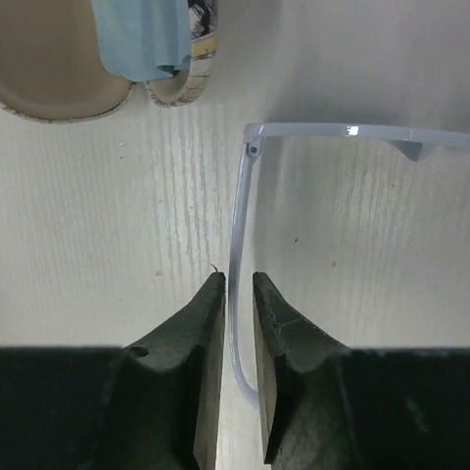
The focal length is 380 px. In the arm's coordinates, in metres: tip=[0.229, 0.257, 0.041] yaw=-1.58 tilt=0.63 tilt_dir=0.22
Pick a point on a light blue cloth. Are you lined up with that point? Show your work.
Light blue cloth: at (144, 36)
Going straight down, the gripper lands at: (250, 253)
Offset right in the picture ≈ -0.037 m
Offset up in the picture ≈ 0.090 m
Picture right, in the arm's axes = (cos(yaw), sin(yaw)) = (cos(-1.58), sin(-1.58)) = (-0.009, -1.000)
Picture up, in the arm's axes = (-sin(yaw), cos(yaw)) = (1.000, -0.009)
Move = offset right × picture right + offset up × picture up = -0.037 × (-0.009, -1.000) + 0.090 × (1.000, -0.009) = (0.090, 0.036) m
New position = tip + move = (0.229, 0.257) + (0.090, 0.036) = (0.319, 0.293) m
Length of the move = √(0.090² + 0.036²) = 0.097 m
Lined up (within 0.02 m)? 0.097 ≥ 0.02, so no
